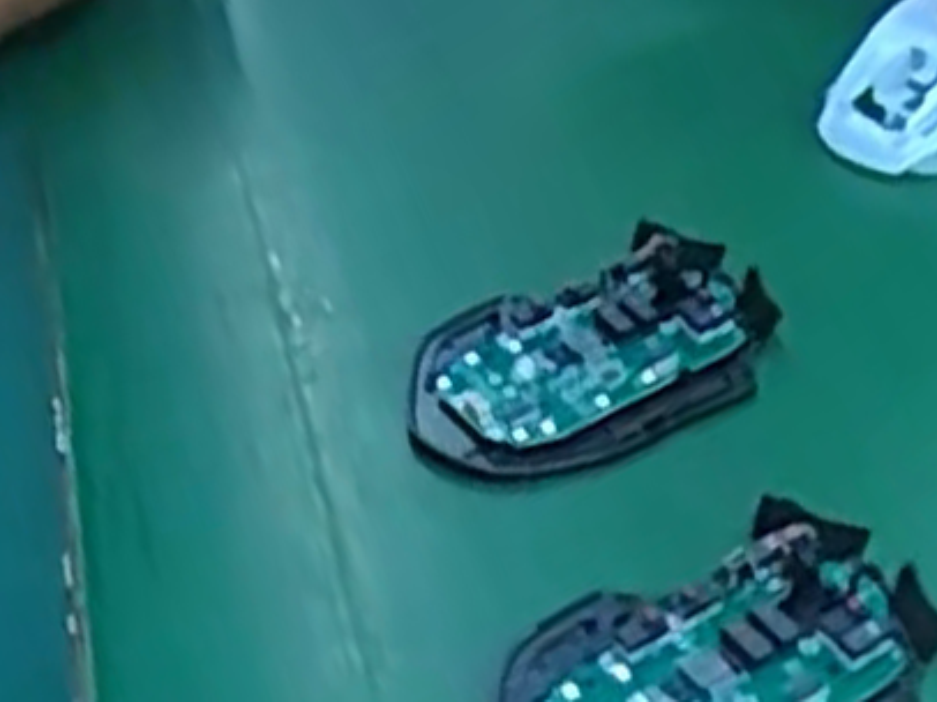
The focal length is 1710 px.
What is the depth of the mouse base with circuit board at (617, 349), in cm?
51.5
